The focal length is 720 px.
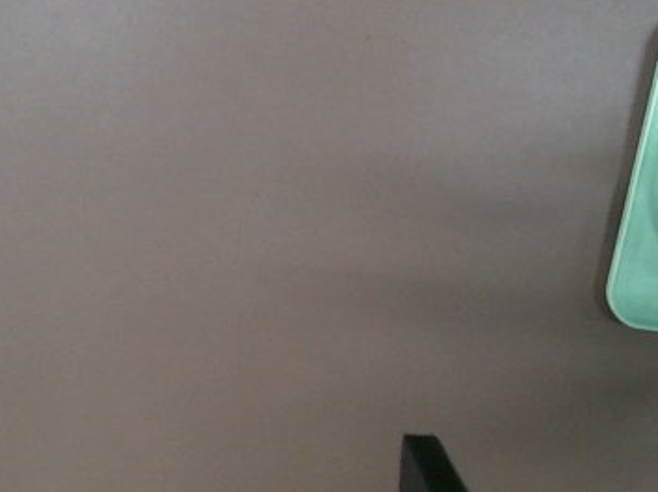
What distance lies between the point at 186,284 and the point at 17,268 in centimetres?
14.3

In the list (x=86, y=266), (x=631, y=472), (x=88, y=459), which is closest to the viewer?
(x=86, y=266)

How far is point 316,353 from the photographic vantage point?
24.83 inches

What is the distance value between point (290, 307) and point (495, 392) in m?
0.20

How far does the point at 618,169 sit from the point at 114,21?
1.413 feet

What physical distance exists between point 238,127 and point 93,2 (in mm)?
151

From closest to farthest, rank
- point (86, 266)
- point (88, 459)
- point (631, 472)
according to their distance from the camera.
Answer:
point (86, 266) < point (88, 459) < point (631, 472)

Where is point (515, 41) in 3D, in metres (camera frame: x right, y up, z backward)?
(0.149, 0.165, -0.593)

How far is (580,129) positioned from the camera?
2.023 feet

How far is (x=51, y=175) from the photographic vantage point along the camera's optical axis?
566 millimetres

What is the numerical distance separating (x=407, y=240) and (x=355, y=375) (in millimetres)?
127

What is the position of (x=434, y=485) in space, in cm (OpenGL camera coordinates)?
(1.8, -4.3, -13.4)

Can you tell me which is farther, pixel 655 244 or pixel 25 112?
pixel 655 244

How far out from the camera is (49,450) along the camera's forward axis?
619mm

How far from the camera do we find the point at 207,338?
2.017 ft

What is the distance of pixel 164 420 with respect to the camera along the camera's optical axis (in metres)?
0.63

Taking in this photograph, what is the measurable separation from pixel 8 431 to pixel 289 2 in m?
0.44

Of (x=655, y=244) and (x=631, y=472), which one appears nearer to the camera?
(x=655, y=244)

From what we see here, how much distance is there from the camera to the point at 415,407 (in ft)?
2.15

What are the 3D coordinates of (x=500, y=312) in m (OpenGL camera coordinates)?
(0.145, -0.056, -0.645)

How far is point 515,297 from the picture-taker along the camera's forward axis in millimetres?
643

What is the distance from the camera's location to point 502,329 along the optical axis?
648 mm
